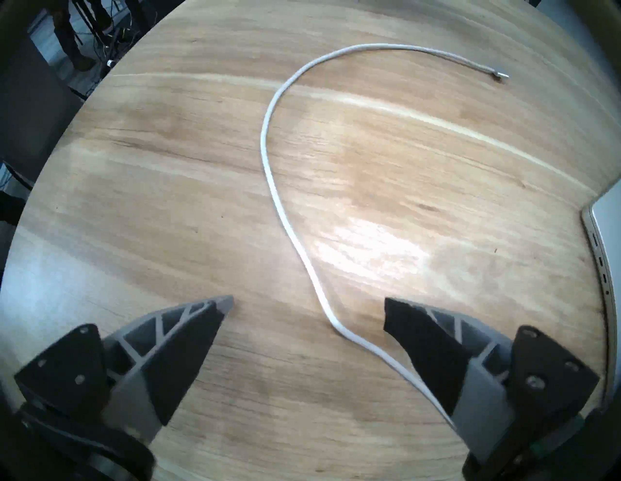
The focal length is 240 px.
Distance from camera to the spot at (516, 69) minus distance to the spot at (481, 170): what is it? ~1.4 inches
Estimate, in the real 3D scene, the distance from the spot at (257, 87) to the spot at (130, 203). ~4.9 inches
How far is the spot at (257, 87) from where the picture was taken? ~6.7 inches
